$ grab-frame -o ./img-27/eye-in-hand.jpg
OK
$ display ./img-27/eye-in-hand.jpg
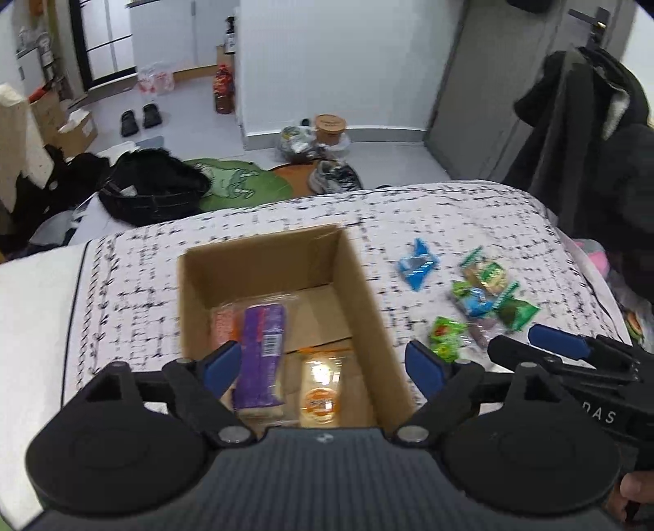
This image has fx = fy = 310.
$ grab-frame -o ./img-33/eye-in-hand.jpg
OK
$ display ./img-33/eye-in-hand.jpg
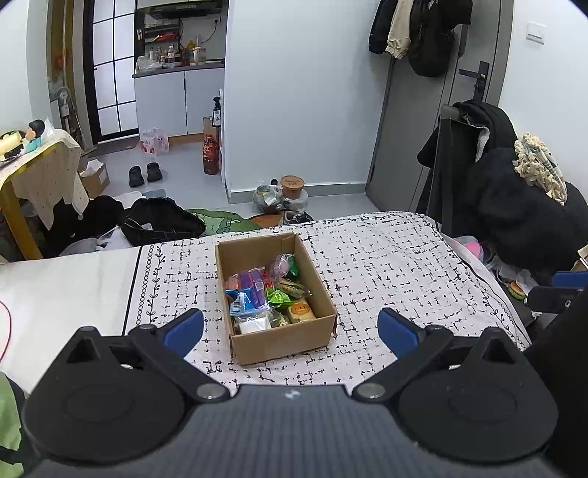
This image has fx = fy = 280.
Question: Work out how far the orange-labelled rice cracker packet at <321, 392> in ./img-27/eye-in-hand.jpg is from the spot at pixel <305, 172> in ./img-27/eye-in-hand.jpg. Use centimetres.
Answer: 106.8

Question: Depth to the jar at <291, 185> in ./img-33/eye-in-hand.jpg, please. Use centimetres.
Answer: 151.1

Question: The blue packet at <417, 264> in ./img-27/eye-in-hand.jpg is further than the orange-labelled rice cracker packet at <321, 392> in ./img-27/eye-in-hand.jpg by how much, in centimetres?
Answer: 10.1

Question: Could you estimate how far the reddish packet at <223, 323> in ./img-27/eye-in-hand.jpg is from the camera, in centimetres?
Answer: 29.0

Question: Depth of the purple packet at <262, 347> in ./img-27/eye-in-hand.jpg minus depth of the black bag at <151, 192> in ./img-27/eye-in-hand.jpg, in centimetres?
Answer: -54.7

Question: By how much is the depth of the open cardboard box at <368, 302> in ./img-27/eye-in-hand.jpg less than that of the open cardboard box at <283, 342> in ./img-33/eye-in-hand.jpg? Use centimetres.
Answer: 12.7

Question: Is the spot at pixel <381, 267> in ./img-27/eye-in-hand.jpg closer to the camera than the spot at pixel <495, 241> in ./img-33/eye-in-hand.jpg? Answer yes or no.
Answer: yes

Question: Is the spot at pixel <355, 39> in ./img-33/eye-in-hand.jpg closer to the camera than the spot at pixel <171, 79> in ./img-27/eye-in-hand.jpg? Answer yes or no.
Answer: yes

